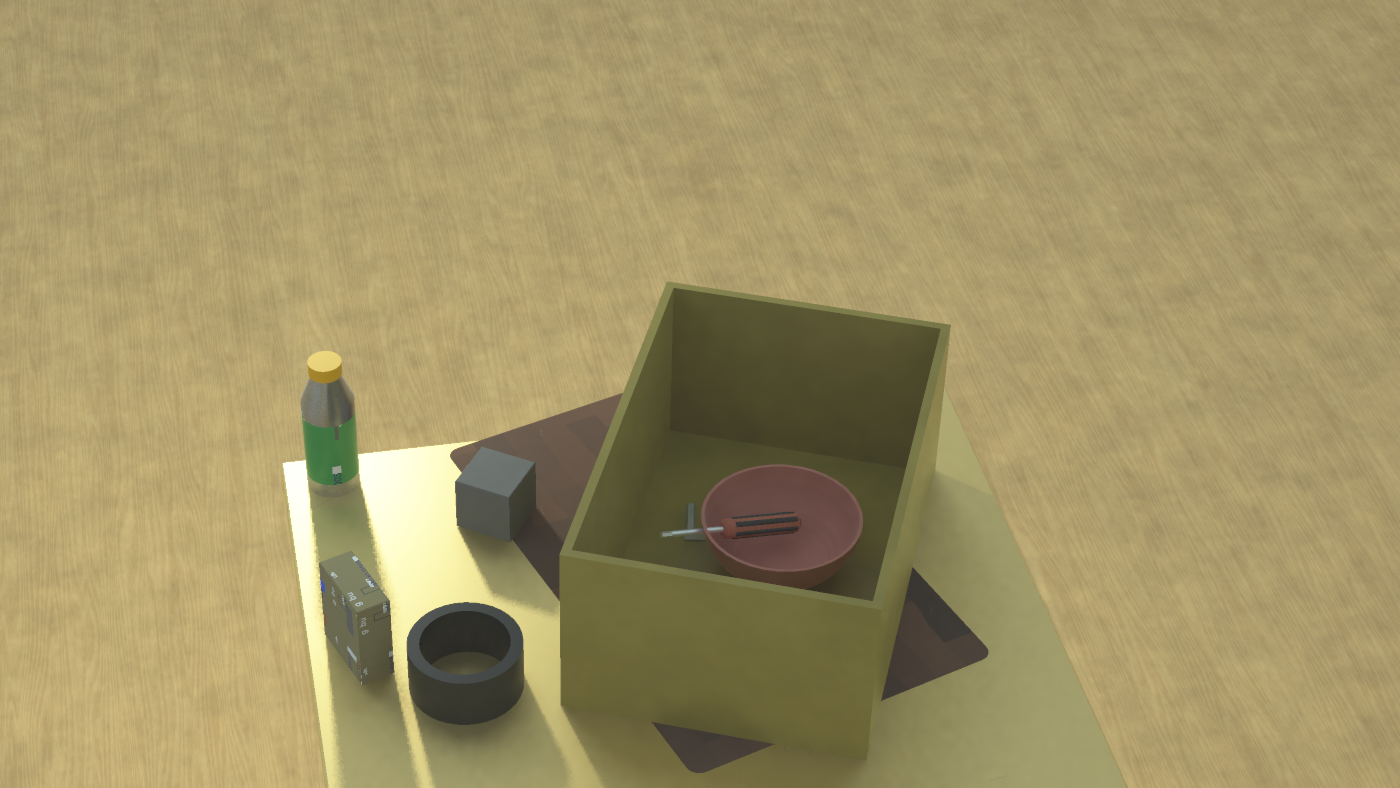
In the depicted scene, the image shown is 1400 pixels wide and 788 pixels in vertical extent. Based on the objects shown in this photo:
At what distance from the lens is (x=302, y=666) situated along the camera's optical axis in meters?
3.41

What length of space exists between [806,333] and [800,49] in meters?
2.32

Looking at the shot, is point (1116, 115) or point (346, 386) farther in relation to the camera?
point (1116, 115)

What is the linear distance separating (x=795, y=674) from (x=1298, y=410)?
193.9 centimetres

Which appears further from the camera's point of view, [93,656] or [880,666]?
[93,656]

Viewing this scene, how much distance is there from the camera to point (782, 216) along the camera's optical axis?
4228mm

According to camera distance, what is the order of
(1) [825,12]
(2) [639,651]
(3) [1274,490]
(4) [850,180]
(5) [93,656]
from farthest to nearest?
(1) [825,12] > (4) [850,180] > (3) [1274,490] > (5) [93,656] > (2) [639,651]

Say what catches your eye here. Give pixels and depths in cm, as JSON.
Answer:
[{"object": "bowl", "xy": [794, 551], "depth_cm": 235.1}]

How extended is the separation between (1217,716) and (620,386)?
3.341 ft

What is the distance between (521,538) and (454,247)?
1823 millimetres

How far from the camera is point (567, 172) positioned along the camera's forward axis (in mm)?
4310

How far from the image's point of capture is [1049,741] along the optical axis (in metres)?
2.19

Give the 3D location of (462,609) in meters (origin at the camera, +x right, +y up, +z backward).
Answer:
(-0.200, -0.182, -2.222)

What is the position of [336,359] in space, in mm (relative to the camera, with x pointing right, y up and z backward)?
(-322, 31, -2336)

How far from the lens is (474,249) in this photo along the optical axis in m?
4.13

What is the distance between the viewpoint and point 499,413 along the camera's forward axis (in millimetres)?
3820

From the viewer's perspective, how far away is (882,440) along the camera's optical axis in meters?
2.44

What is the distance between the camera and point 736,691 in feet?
7.05
